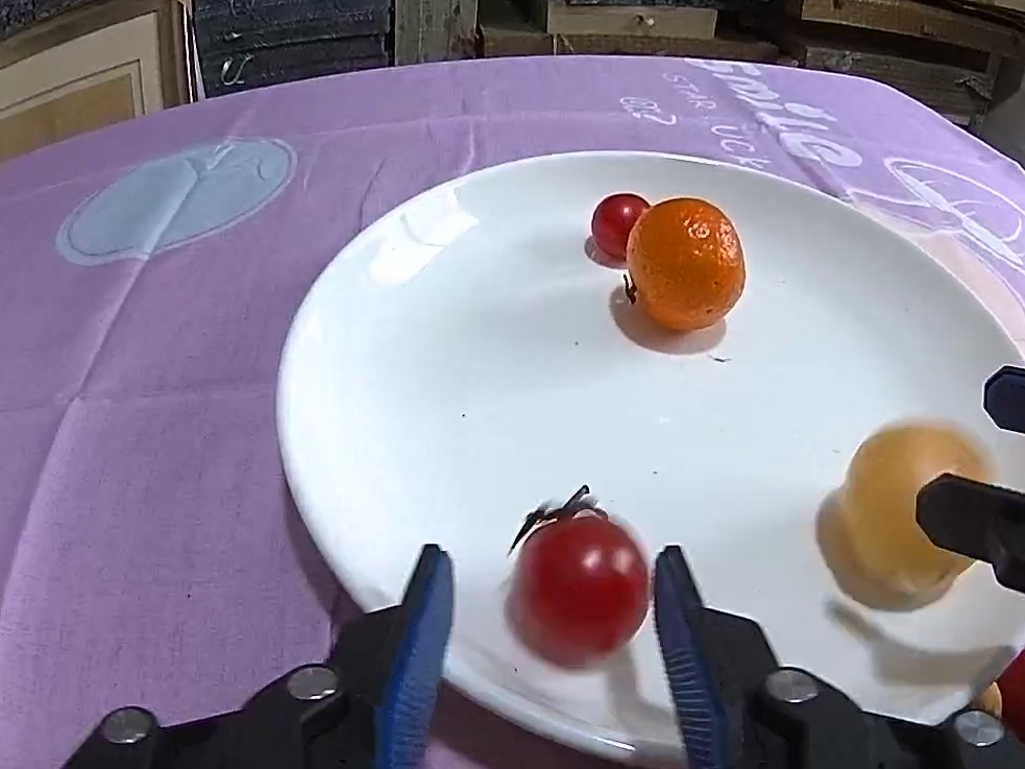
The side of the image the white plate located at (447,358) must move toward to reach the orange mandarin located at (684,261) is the right.
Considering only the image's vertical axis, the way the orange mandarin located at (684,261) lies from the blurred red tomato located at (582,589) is up.
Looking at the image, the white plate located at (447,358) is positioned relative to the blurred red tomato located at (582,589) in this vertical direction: up.
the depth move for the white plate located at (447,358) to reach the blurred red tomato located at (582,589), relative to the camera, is closer
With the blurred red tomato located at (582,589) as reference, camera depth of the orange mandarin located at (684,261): farther.
